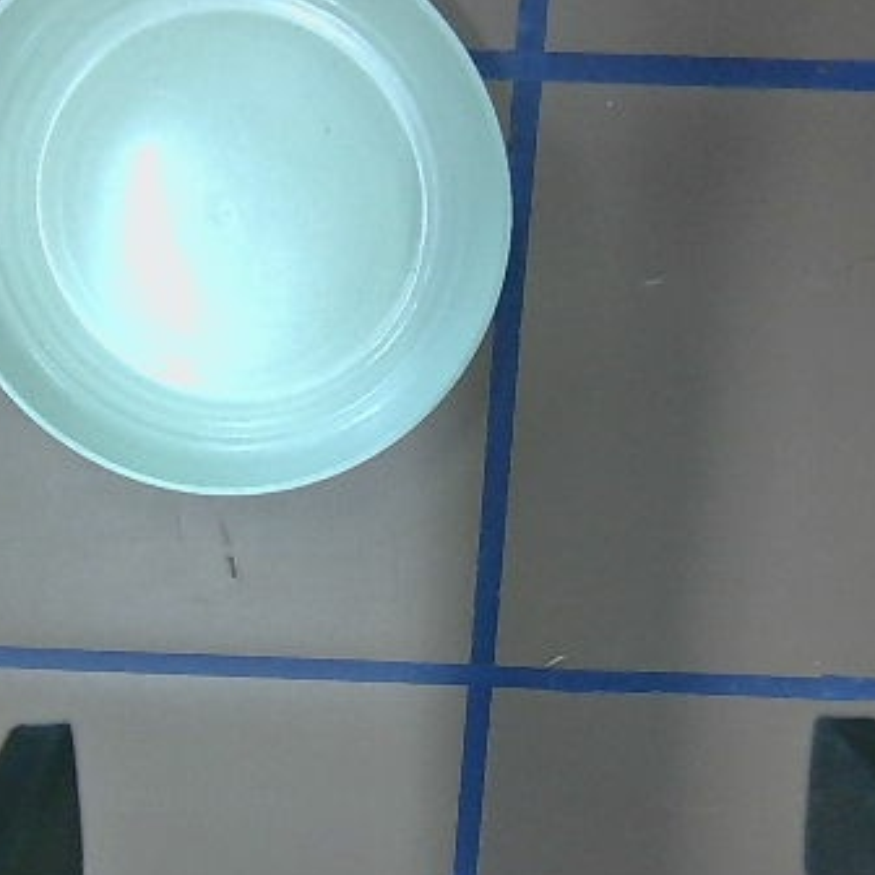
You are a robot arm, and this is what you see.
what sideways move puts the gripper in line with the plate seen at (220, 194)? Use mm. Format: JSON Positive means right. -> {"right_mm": -65}
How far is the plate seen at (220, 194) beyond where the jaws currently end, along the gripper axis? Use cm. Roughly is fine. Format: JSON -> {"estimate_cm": 29}
